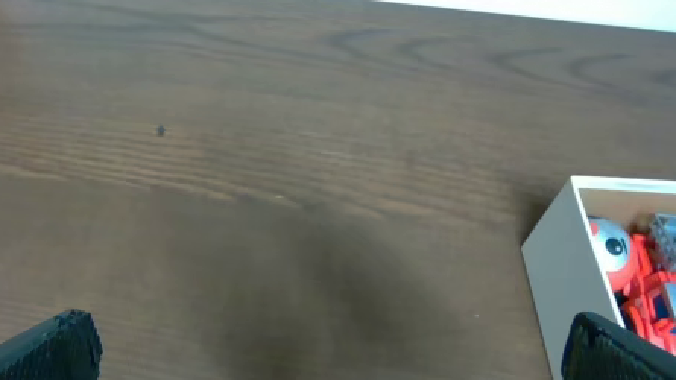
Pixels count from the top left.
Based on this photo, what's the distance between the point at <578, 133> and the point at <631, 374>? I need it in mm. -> 497 millimetres
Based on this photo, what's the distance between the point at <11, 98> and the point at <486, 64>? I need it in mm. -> 523 millimetres
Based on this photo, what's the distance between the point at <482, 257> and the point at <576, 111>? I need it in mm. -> 230 millimetres
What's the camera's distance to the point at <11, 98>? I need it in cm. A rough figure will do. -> 49 centimetres
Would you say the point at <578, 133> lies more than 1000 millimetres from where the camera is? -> No
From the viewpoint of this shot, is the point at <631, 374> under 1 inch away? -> No
